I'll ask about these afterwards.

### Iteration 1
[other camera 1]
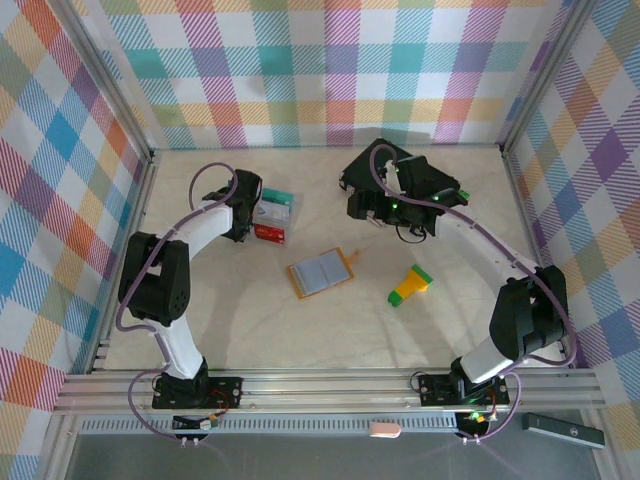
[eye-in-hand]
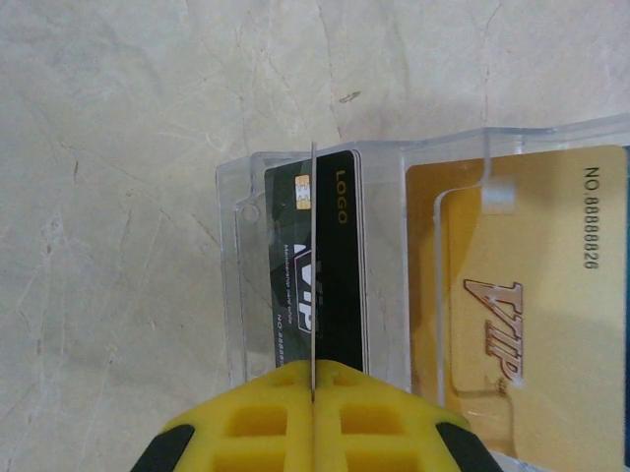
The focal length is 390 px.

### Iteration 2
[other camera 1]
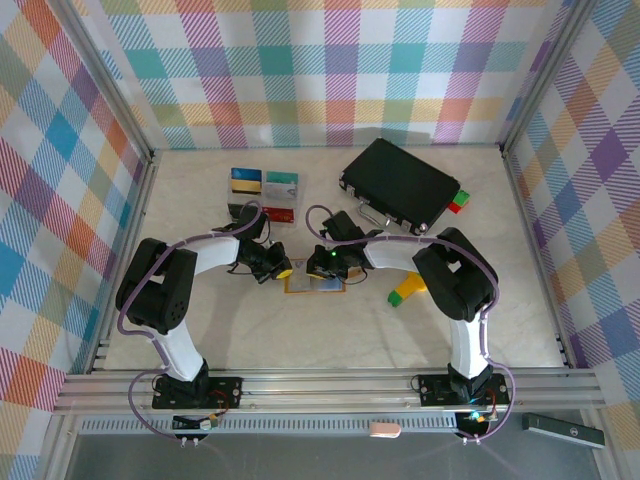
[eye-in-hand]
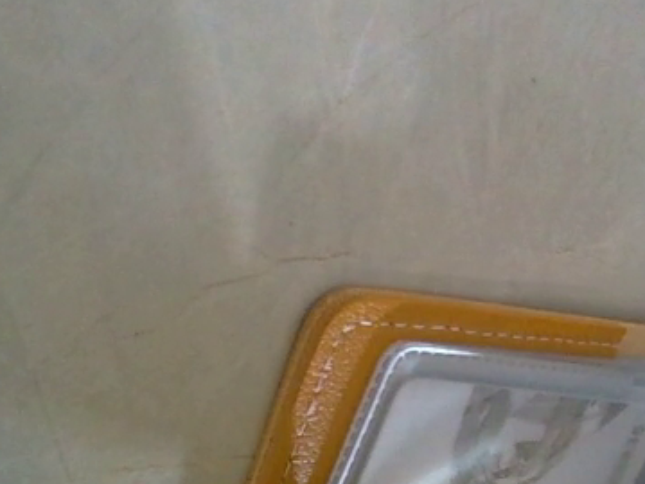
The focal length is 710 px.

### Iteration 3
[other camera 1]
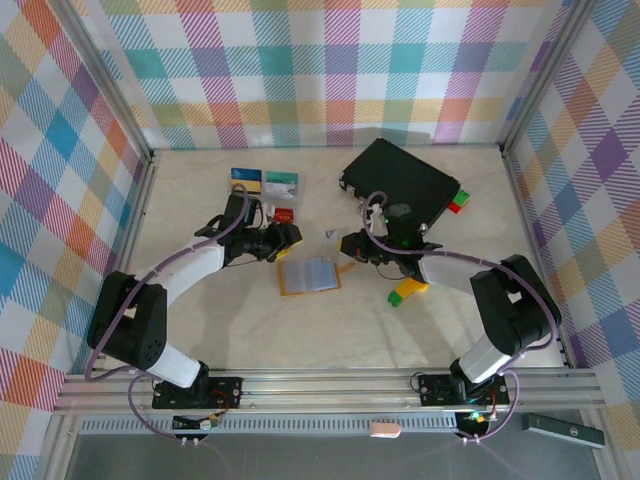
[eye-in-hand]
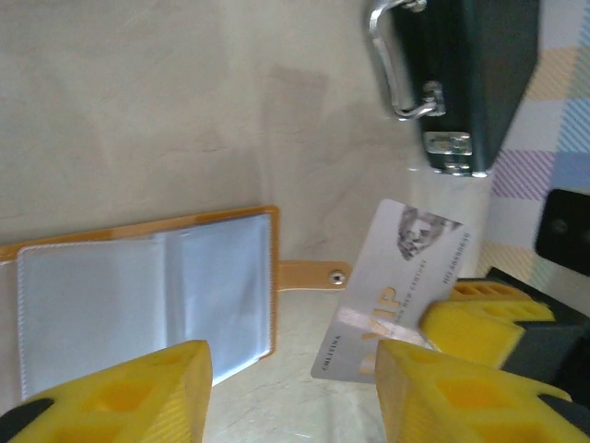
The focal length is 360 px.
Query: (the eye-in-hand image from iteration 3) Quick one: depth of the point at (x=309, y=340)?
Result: The camera depth at the point at (x=309, y=340) is 291mm.
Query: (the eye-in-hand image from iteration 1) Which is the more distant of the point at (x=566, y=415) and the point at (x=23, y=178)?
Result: Of the pair the point at (x=566, y=415) and the point at (x=23, y=178), the one farther out is the point at (x=23, y=178).
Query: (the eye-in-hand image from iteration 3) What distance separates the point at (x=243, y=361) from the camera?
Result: The camera is separated from the point at (x=243, y=361) by 227mm.
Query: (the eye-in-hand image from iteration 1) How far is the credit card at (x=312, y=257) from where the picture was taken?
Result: The estimated depth of the credit card at (x=312, y=257) from the camera is 115mm.
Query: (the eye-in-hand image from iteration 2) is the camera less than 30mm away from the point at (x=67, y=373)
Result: no
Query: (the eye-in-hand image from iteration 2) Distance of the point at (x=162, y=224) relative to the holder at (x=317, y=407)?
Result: Measured point to point, the holder at (x=317, y=407) and the point at (x=162, y=224) are 29mm apart.
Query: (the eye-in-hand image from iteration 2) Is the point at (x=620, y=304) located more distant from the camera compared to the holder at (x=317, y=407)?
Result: yes
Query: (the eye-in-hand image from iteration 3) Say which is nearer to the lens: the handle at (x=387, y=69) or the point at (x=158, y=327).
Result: Of the handle at (x=387, y=69) and the point at (x=158, y=327), the lower depth value goes to the point at (x=158, y=327).
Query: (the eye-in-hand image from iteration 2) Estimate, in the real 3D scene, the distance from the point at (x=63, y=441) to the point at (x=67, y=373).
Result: The segment joining the point at (x=63, y=441) and the point at (x=67, y=373) has a length of 8mm.
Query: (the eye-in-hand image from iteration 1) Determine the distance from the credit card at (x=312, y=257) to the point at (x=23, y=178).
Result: In the real scene, the credit card at (x=312, y=257) and the point at (x=23, y=178) are separated by 96mm, point to point.
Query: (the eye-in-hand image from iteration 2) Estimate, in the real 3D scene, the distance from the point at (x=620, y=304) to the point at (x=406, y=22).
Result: The vector from the point at (x=620, y=304) to the point at (x=406, y=22) has a length of 68mm.
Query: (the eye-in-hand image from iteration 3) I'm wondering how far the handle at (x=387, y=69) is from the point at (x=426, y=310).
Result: Measured in 3D, the distance from the point at (x=426, y=310) to the handle at (x=387, y=69) is 204mm.
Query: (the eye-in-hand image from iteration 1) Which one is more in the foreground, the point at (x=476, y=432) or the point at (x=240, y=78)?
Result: In the comparison between the point at (x=476, y=432) and the point at (x=240, y=78), the closer to the camera is the point at (x=476, y=432).
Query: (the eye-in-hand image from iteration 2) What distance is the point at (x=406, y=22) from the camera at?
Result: Along the camera's viewing axis, the point at (x=406, y=22) is 70mm out.
